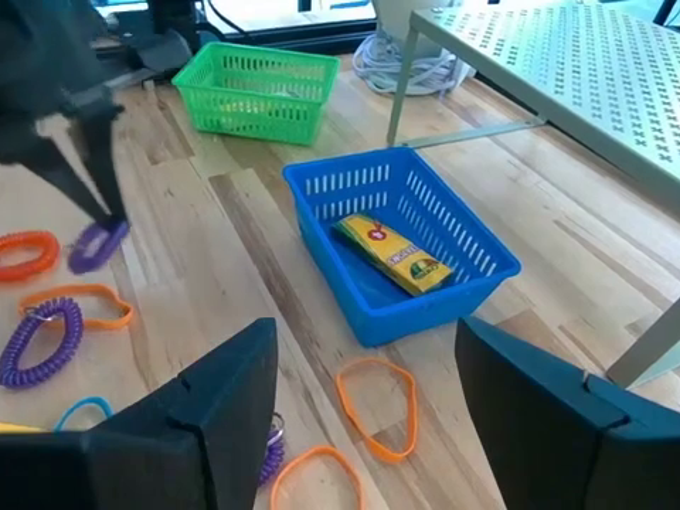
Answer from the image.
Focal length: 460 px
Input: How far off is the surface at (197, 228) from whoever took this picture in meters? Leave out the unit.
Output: 0.378
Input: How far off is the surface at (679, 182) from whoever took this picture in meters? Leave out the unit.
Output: 0.232
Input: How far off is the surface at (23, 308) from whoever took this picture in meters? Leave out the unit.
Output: 0.304
